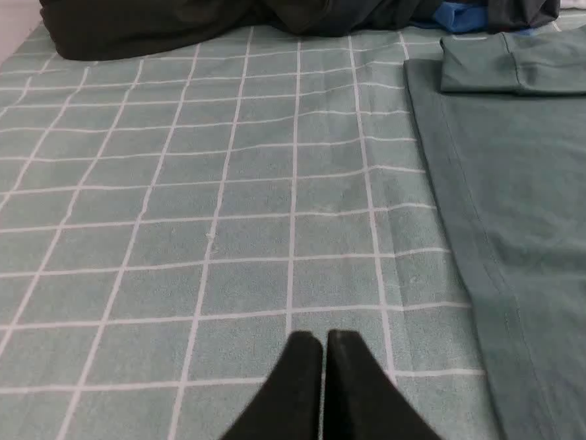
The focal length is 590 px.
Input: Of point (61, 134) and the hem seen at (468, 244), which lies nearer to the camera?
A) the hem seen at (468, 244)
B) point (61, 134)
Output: A
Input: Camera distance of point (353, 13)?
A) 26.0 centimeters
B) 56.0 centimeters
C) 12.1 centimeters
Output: B
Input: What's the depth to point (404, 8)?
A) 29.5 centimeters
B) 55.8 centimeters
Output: B
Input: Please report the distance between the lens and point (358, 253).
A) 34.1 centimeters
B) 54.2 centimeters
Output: A
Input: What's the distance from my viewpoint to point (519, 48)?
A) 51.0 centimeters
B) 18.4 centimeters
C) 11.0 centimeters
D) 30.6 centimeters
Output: A
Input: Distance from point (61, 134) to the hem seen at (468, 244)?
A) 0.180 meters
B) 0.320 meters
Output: B
